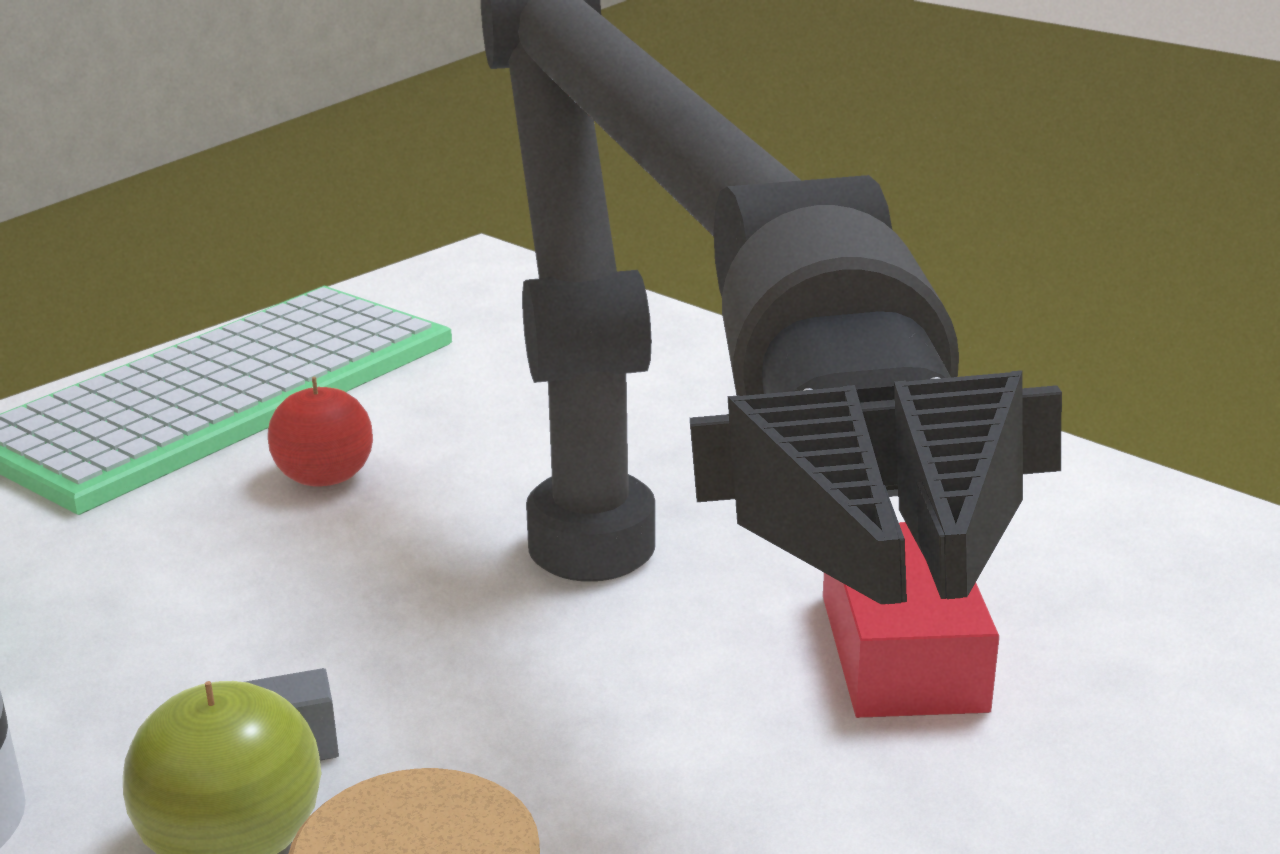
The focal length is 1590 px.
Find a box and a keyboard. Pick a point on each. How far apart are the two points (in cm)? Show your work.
Box: at (914, 646), depth ≈ 71.3 cm
Keyboard: at (201, 395), depth ≈ 100.8 cm
Gap across the image ≈ 41.7 cm
Depth gap = 100.8 - 71.3 = 29.5 cm
Distance = √(gap across the image² + depth gap²) = √(41.7² + 29.5²) = 51.1 cm
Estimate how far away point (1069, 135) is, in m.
4.144
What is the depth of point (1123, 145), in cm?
406.2
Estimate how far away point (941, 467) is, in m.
0.383
